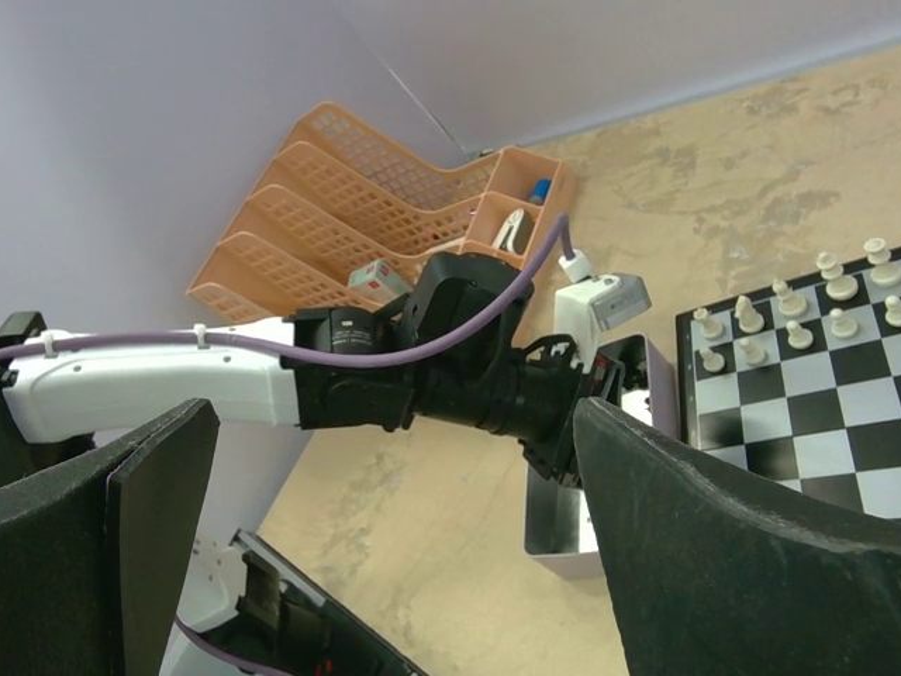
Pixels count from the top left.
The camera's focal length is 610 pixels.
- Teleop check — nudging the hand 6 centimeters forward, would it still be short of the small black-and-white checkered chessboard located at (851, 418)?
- Yes
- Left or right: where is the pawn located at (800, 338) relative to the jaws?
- Right
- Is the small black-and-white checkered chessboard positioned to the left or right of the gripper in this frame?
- Right
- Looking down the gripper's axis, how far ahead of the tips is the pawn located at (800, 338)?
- 20.4 centimeters
